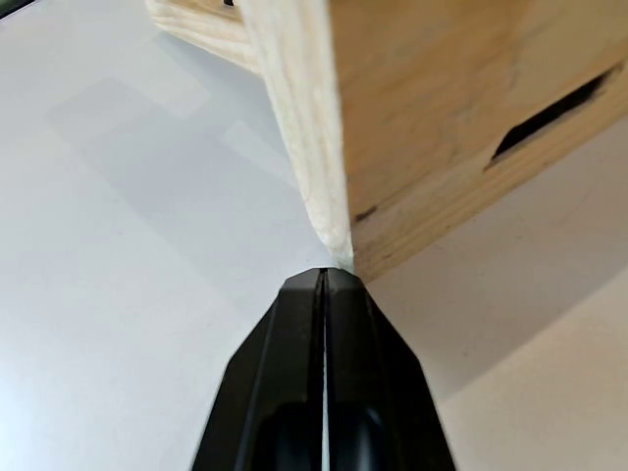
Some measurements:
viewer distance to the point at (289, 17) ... 2 inches
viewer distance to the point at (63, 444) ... 4 inches
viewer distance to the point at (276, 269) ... 4 inches
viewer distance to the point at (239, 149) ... 6 inches
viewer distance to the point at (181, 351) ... 4 inches
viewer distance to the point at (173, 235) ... 5 inches
